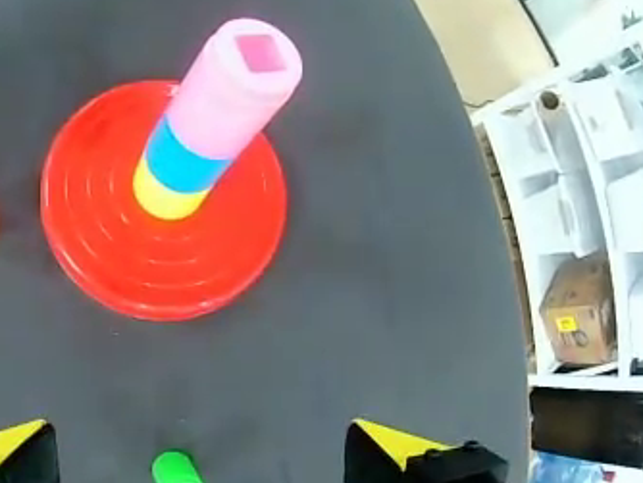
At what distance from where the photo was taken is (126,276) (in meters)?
0.226

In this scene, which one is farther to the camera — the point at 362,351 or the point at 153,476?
the point at 362,351

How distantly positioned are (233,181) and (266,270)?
0.231 ft

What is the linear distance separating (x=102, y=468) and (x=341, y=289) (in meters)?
0.227

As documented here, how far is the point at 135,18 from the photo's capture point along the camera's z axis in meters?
0.287

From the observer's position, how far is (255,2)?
0.353 meters

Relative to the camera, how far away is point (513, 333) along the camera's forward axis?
44.9cm

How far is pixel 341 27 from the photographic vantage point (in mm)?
402

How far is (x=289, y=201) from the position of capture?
1.053 feet

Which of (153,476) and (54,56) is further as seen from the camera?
(54,56)

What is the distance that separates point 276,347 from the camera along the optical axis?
292 millimetres

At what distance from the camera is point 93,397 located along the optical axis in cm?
21.9

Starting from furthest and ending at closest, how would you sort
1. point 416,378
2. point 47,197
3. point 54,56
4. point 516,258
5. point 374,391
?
point 516,258 → point 416,378 → point 374,391 → point 54,56 → point 47,197

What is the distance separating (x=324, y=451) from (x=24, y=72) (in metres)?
0.386

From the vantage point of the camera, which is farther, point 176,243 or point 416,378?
point 416,378

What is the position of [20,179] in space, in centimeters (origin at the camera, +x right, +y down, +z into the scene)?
(-20.0, -4.9, 22.0)

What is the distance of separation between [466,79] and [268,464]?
6.290ft

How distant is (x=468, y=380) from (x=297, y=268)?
9.09 inches

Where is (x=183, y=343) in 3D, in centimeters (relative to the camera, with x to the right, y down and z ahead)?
(-9.2, 6.9, 25.8)

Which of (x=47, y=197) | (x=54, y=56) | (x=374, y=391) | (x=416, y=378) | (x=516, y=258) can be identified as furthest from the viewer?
(x=516, y=258)

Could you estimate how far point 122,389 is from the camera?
0.230 m

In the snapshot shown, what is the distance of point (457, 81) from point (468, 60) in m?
0.254

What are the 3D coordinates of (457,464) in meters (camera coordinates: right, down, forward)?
(0.032, 0.045, 0.074)
